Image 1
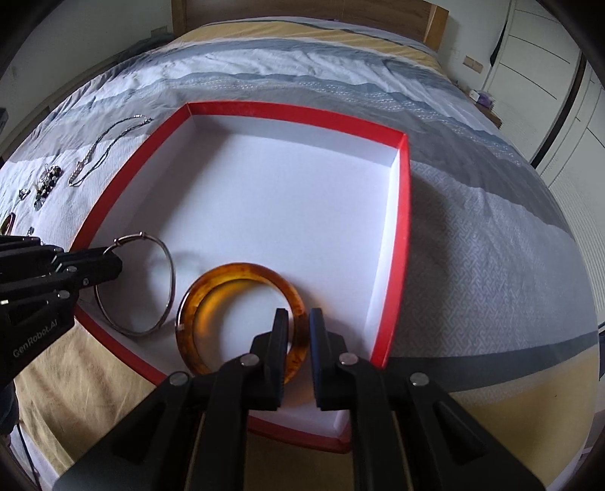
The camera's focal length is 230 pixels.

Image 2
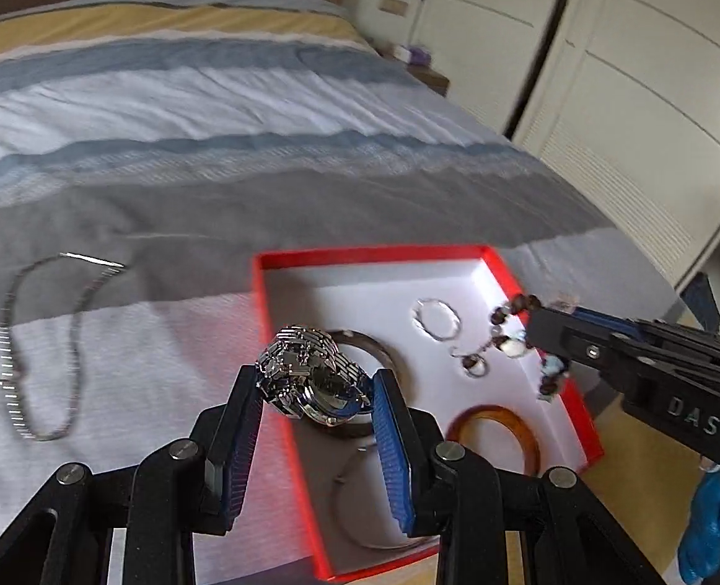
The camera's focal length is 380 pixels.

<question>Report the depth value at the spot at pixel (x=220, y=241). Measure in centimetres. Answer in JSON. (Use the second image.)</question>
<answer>{"estimate_cm": 29.1}</answer>
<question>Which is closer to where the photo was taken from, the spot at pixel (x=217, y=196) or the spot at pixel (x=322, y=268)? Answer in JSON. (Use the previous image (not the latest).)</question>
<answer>{"estimate": "spot at pixel (x=322, y=268)"}</answer>
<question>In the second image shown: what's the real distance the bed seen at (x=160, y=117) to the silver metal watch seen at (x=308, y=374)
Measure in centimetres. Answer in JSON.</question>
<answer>{"estimate_cm": 47.1}</answer>
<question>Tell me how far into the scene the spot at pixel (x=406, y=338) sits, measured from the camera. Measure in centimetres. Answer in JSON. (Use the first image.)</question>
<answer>{"estimate_cm": 11.9}</answer>
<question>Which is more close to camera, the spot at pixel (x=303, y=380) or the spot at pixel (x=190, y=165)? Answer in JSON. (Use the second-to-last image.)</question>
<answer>{"estimate": "spot at pixel (x=303, y=380)"}</answer>
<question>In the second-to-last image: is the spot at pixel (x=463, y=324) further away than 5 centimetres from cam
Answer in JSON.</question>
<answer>{"estimate": true}</answer>
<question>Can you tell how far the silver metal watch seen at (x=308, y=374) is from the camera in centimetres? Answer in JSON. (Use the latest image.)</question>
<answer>{"estimate_cm": 11.4}</answer>
